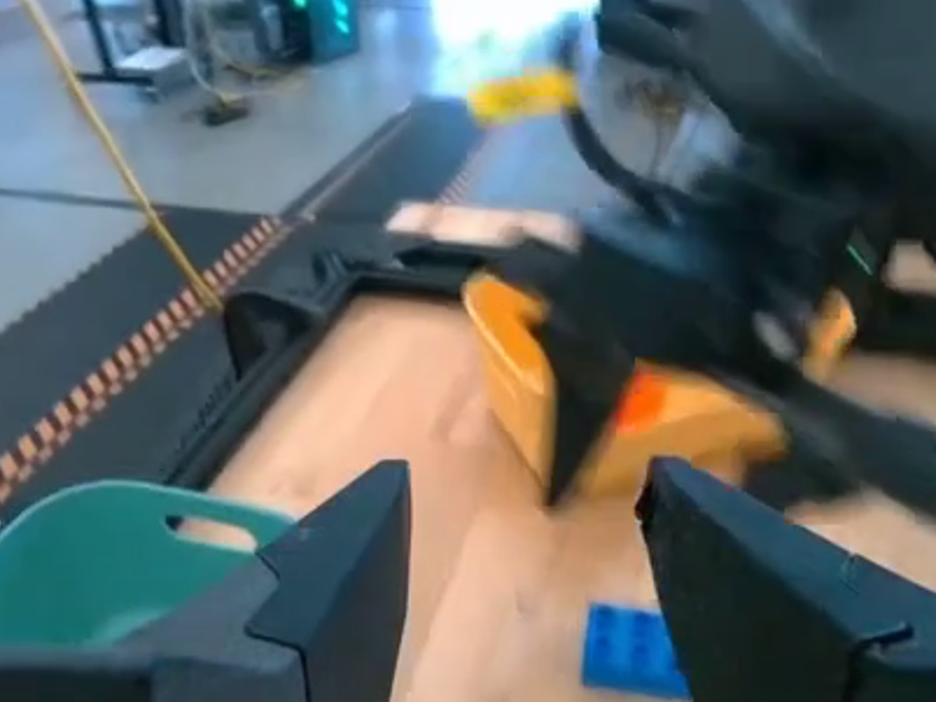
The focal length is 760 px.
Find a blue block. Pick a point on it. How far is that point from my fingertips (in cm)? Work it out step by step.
Where the fingertips would meet: pixel (525, 506), depth ≈ 11.0 cm
Blue block: pixel (626, 642), depth ≈ 32.9 cm
Forward = object depth - fingertip depth = 32.9 - 11.0 = 21.9 cm
Right of the fingertips ≈ 6.5 cm
Down from the fingertips ≈ 9.8 cm
Distance = √(forward² + right² + down²) = √(21.9² + 6.5² + 9.8²) = 24.9 cm
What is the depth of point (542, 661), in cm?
34.5
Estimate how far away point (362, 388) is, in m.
0.52
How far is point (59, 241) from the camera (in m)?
2.65
